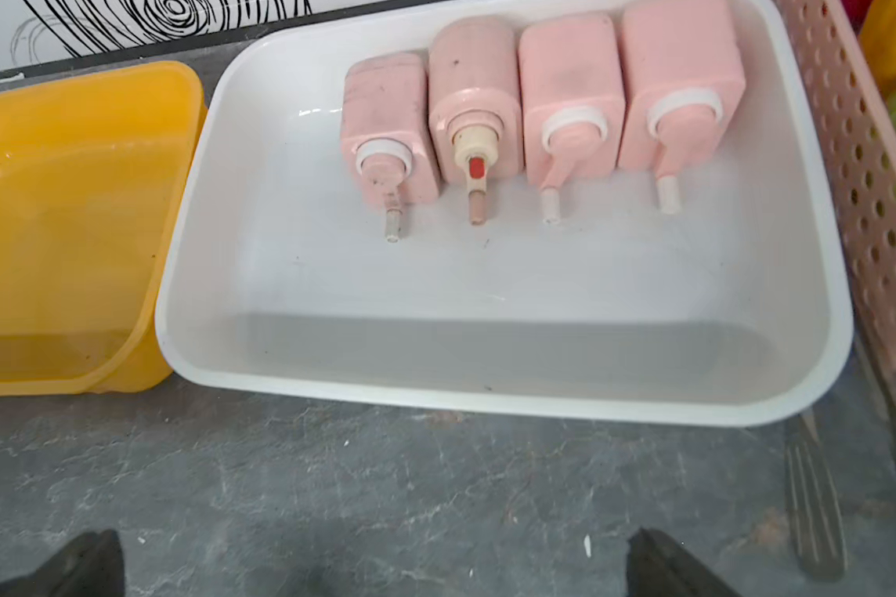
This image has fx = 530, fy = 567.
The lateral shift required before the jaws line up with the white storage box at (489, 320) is 7.3 cm to the right.
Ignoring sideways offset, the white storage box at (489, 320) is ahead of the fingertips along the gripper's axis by 22.0 cm.
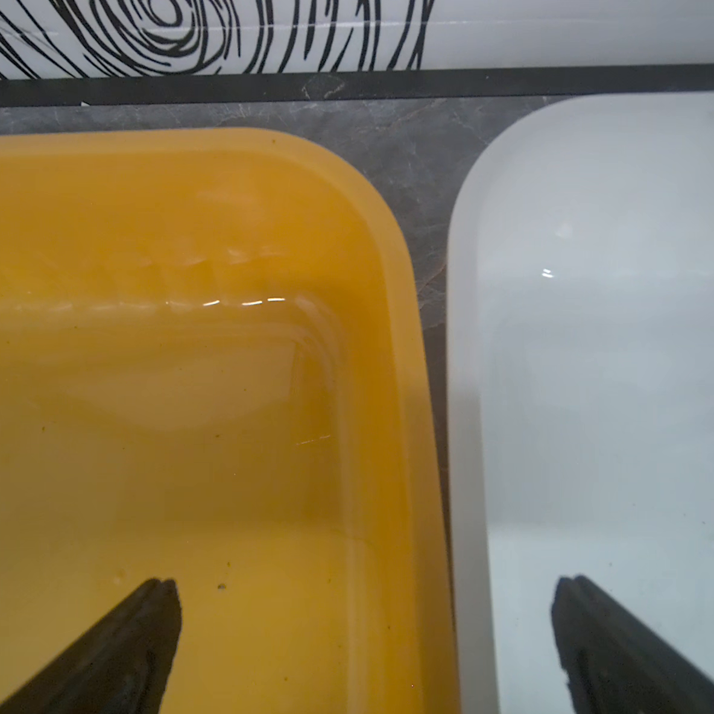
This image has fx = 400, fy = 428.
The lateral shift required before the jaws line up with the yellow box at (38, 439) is 13.2 cm to the left.
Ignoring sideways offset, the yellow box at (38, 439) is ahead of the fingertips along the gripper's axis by 7.3 cm.
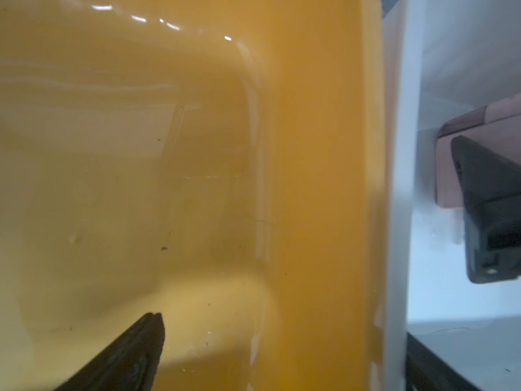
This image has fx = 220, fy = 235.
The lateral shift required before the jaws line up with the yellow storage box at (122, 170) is 6.9 cm to the left.
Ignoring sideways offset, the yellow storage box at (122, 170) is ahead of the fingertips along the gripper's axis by 4.0 cm.
